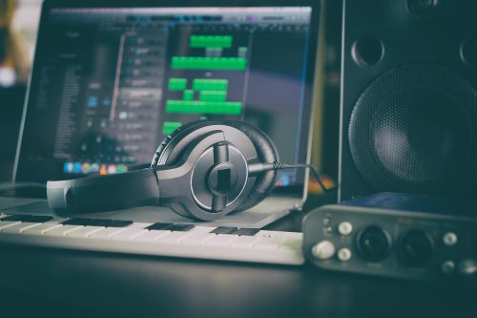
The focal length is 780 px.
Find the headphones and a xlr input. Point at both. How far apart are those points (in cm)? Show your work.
Headphones: at (184, 176), depth: about 58.1 cm
Xlr input: at (415, 247), depth: about 48.2 cm
Offset across the image: about 15.6 cm
Depth offset = 58.1 - 48.2 = 9.9 cm
Straight-line distance = sqrt(offset across the image^2 + depth offset^2) = sqrt(15.6^2 + 9.9^2) = 18.5 cm
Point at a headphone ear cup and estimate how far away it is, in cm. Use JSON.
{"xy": [249, 133], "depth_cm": 64.3}
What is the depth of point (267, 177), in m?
0.64
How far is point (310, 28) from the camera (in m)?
0.79
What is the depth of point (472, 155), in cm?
63.5
